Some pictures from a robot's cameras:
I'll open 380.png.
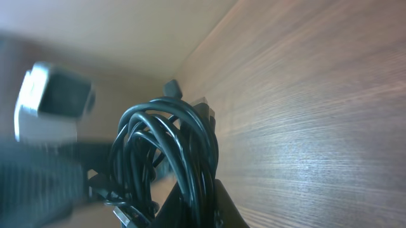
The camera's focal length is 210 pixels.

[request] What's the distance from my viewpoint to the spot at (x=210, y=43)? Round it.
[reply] Depth: 66 centimetres.
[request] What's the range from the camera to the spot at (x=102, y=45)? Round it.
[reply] Estimated at 86 centimetres.
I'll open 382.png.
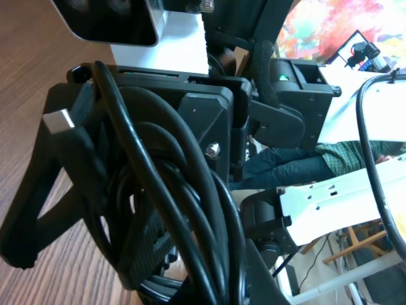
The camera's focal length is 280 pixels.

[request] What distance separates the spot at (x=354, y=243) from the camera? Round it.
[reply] 220 centimetres or so.
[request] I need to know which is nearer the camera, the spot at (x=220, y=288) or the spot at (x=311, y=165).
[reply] It's the spot at (x=220, y=288).
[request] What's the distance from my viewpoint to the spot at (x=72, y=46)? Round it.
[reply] It's about 57 centimetres away.
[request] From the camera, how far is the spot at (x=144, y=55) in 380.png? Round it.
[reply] Approximately 88 centimetres.
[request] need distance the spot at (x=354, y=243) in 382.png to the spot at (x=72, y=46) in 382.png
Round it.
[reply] They're about 243 centimetres apart.
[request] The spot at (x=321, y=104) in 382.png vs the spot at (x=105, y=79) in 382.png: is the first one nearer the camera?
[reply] no
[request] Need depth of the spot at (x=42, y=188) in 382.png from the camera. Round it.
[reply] Close to 11 centimetres.
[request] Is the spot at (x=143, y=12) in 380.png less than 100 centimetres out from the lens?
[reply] yes
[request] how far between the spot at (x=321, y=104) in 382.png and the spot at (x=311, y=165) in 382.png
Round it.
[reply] Estimated: 136 centimetres.
